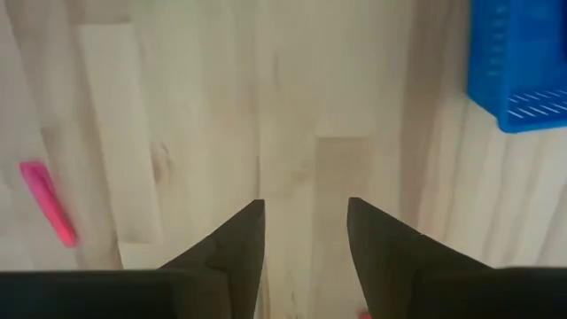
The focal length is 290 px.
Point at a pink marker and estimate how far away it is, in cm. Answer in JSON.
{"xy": [34, 169], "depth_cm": 24.9}
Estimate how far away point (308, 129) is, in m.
0.23
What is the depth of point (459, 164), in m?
0.23
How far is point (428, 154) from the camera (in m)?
0.23
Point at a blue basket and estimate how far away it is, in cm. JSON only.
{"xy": [502, 50], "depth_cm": 16.1}
